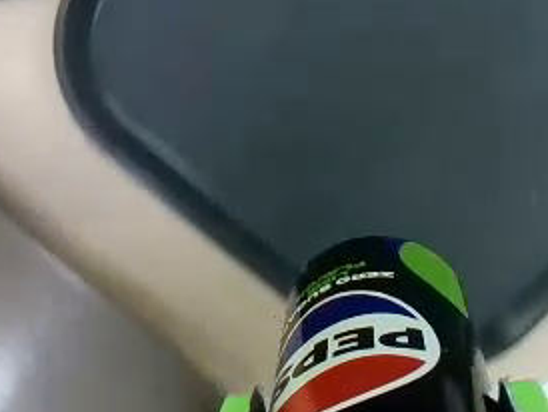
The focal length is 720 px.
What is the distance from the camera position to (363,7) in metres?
0.301

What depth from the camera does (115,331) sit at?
356 mm

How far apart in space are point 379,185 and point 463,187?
0.039 metres

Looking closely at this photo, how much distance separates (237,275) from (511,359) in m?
0.148

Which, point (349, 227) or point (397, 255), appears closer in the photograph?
point (397, 255)

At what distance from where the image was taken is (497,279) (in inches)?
13.37

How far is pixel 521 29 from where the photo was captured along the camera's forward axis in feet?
0.985

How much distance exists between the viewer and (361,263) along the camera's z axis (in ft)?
0.549

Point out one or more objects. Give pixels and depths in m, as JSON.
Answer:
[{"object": "can", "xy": [363, 361], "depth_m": 0.130}]

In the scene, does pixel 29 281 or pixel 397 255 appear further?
pixel 29 281

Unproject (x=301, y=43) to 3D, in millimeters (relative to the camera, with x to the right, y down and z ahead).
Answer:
(11, -71, 307)

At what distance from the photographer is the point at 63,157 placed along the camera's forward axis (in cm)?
33.1

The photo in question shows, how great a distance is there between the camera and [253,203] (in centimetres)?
33.2

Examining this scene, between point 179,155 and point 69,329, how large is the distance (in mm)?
110

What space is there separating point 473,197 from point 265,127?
102 millimetres

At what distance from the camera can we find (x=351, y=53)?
12.12 inches

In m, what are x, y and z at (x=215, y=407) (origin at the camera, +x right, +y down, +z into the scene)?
(-0.033, 0.105, 0.369)

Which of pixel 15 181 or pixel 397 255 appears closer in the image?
pixel 397 255
